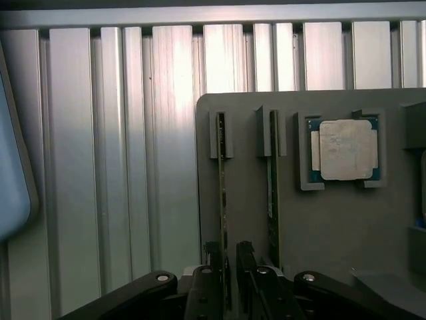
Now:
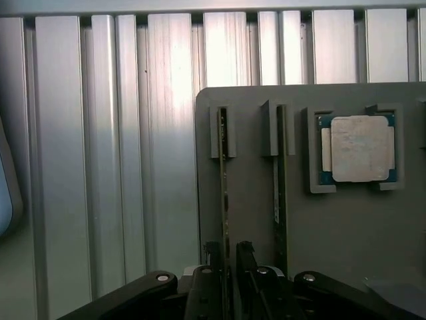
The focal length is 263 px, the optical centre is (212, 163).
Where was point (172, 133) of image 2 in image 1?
[174, 135]
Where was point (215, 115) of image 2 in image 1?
[214, 120]
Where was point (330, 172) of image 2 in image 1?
[319, 171]
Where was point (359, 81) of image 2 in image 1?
[346, 87]
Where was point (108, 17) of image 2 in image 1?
[116, 28]
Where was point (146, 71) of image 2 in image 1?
[150, 78]
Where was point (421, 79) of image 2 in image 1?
[403, 85]
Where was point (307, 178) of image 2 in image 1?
[298, 176]
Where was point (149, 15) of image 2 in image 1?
[153, 27]
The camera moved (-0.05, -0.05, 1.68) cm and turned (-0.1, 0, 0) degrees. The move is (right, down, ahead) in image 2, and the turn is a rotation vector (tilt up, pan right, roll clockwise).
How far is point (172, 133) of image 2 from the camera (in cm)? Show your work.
Same point in image 1: (174, 135)
Lens distortion: small
Corrected for the turn = (174, 135) rotated by (0.1, 0, 0) degrees = (174, 135)
Disparity in x = 174 − 172 = 2 px, too small to triangulate
Depth by eye ≈ 18.9 cm
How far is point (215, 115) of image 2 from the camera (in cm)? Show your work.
Same point in image 1: (214, 120)
Lens distortion: small
Corrected for the turn = (214, 120) rotated by (0.1, 0, 0) degrees = (214, 120)
Disparity in y = 120 − 115 = 5 px, too small to triangulate
Depth by eye ≈ 16.6 cm
